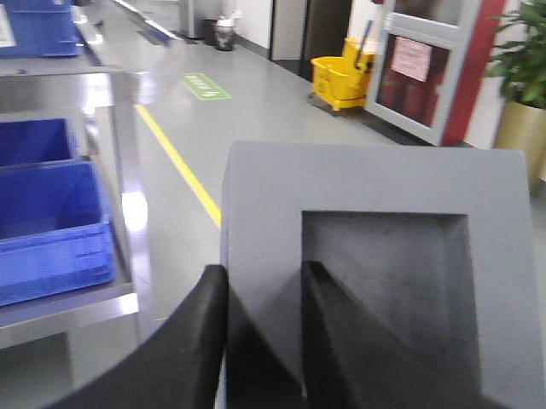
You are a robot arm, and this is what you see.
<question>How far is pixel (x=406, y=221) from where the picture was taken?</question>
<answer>about 12.7 cm</answer>
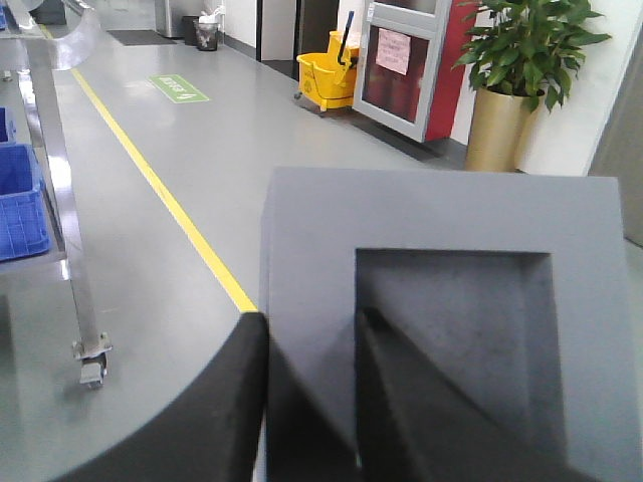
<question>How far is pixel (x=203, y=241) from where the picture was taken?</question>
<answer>about 198.7 cm</answer>
